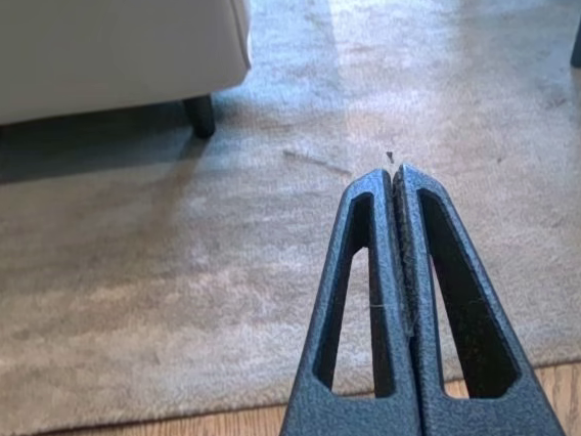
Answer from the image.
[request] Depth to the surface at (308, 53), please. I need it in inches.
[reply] 44.8in
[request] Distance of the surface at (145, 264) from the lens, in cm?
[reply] 92.0cm
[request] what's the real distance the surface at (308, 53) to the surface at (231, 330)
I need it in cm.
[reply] 52.8cm
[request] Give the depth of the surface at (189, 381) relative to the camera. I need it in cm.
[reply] 81.0cm
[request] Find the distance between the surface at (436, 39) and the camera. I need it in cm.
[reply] 112.1cm
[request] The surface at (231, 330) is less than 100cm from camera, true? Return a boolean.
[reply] true
